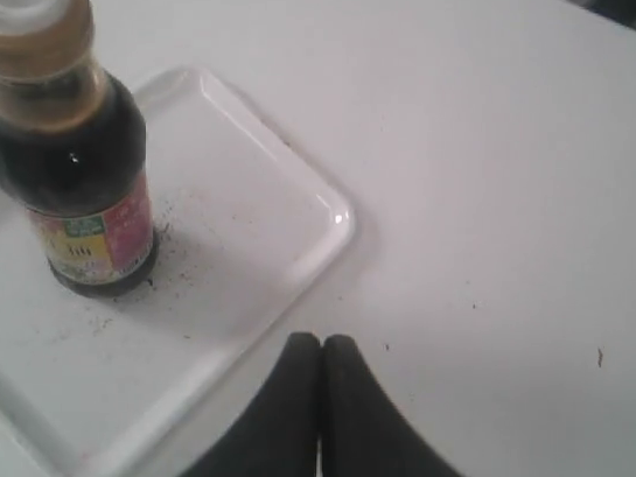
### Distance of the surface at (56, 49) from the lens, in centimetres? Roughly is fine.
18 centimetres

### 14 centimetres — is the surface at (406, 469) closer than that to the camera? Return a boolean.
true

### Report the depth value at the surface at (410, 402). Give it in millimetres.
397 millimetres

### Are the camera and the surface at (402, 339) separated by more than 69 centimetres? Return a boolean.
false

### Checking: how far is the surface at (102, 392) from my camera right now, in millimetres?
358 millimetres

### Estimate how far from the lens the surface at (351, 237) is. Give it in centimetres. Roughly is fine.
43 centimetres

